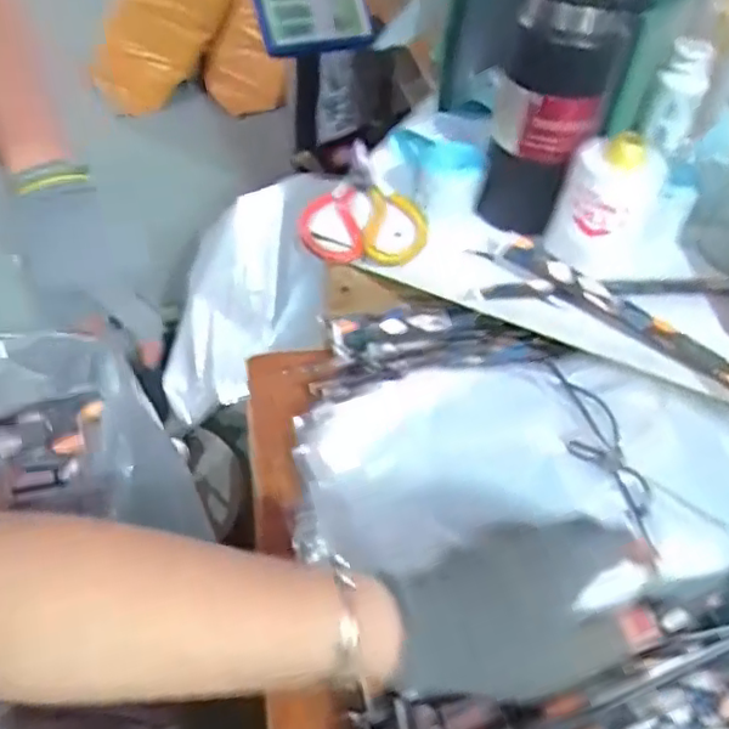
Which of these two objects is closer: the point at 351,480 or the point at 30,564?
the point at 30,564

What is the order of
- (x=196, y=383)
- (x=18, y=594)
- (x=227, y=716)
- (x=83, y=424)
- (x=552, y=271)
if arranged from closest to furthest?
(x=18, y=594)
(x=83, y=424)
(x=552, y=271)
(x=227, y=716)
(x=196, y=383)

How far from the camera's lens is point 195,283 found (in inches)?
41.68

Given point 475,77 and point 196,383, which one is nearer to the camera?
point 475,77

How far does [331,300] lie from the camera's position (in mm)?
627

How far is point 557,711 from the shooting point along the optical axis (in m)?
0.419

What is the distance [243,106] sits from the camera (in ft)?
6.560

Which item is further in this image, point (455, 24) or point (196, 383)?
point (196, 383)

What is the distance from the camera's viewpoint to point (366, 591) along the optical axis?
0.313 meters

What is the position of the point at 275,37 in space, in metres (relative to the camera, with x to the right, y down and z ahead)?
(-0.176, -0.644, 1.367)

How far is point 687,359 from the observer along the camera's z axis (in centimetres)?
50.3

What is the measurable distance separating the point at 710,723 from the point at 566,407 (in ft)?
0.711

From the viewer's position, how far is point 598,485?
0.479 meters

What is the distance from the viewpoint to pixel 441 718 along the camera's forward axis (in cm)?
41.7

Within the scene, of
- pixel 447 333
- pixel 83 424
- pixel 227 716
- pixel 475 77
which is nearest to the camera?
pixel 83 424

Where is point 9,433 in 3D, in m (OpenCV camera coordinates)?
(-0.235, 0.045, 0.467)

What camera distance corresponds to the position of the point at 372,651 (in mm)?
307

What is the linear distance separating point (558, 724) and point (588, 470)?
15.9 cm

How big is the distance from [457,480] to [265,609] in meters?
0.218

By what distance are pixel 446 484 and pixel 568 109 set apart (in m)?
0.295

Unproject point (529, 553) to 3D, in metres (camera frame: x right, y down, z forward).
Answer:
(0.093, 0.106, 0.401)

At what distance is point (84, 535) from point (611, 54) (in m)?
0.464

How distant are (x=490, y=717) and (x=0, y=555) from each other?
28.4 centimetres
